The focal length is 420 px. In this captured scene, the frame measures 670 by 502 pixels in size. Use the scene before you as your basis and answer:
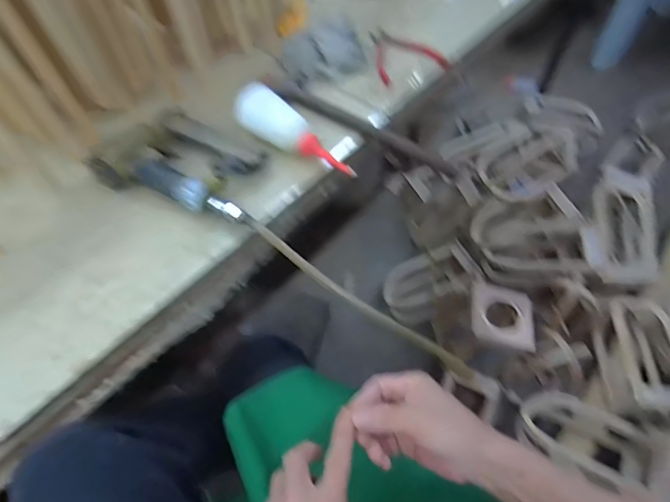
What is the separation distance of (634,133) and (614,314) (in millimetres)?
774

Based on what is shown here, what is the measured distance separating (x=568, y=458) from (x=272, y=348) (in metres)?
0.618

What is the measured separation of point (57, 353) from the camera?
44.8 centimetres

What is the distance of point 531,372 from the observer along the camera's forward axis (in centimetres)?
108.4

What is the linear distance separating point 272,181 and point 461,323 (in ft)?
2.304

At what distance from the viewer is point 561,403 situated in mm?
907

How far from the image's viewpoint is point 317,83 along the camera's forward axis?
0.671 meters

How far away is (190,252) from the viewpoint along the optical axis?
1.647 ft

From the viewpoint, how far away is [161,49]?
23.39 inches

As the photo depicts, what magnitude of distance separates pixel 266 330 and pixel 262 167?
581 millimetres

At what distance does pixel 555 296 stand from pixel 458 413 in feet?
3.034

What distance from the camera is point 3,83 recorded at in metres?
0.505

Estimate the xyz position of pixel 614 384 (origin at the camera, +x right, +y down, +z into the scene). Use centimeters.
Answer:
(60.6, 29.1, 91.9)

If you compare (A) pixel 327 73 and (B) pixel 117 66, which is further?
(A) pixel 327 73

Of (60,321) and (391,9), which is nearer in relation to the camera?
(60,321)

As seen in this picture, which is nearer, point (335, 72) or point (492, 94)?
point (335, 72)

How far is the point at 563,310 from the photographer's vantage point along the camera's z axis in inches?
44.32

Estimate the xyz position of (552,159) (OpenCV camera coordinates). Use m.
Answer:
(0.604, -0.254, 1.179)

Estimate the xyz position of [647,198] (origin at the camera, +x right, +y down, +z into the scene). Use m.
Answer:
(0.779, -0.132, 1.056)

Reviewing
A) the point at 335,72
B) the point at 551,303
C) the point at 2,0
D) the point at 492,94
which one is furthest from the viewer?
the point at 492,94

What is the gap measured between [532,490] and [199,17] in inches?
27.15

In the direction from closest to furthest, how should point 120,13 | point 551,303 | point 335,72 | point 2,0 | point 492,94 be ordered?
point 2,0 → point 120,13 → point 335,72 → point 551,303 → point 492,94

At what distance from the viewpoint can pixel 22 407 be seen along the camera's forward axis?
0.420 metres
